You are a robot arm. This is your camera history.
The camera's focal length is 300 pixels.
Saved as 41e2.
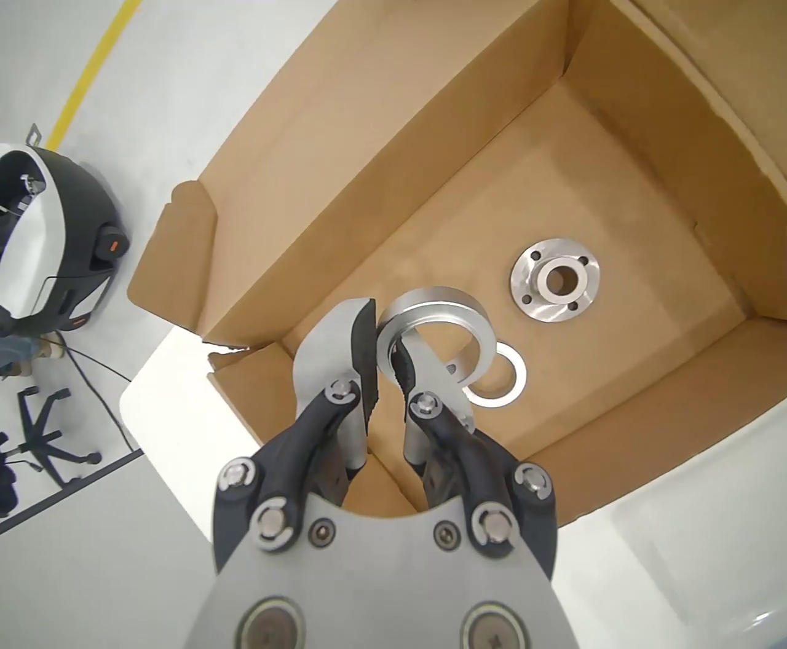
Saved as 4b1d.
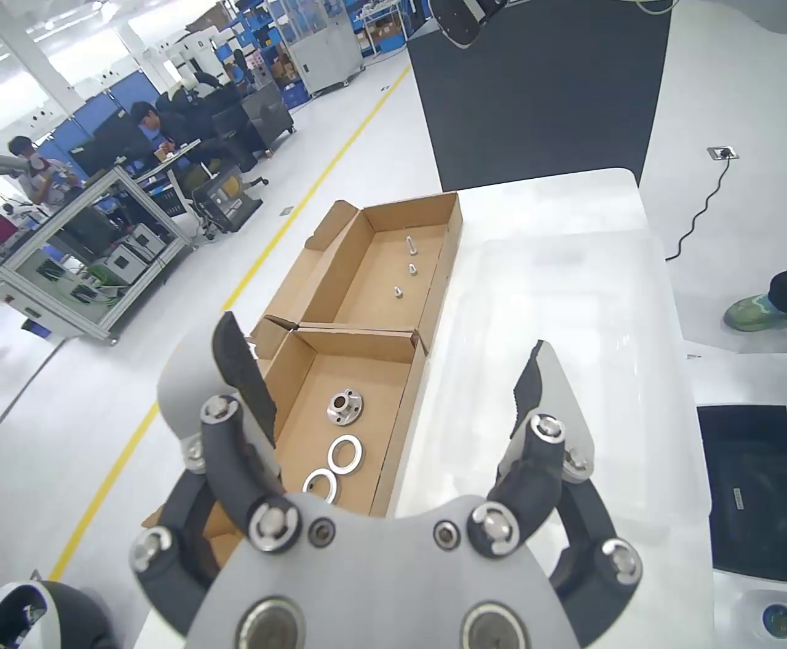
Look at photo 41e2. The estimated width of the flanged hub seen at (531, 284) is 5.7 cm.
